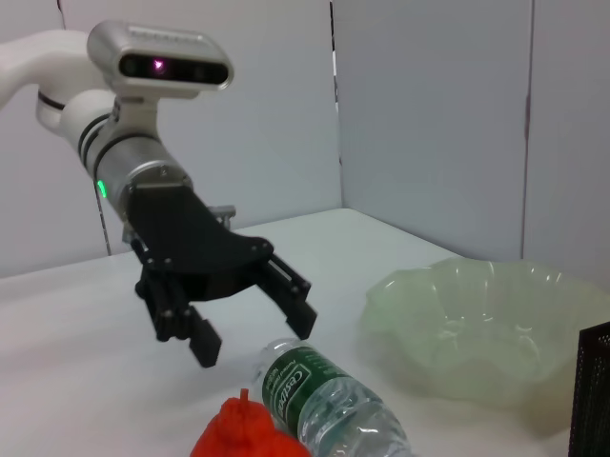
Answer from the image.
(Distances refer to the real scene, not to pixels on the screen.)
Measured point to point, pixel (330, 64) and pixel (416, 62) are 20.7 cm apart.
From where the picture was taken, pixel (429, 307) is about 58.7 cm away.
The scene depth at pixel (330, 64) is 94.8 cm.
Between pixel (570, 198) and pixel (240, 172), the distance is 51.1 cm.
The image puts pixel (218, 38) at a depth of 86.2 cm.
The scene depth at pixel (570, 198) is 61.0 cm.
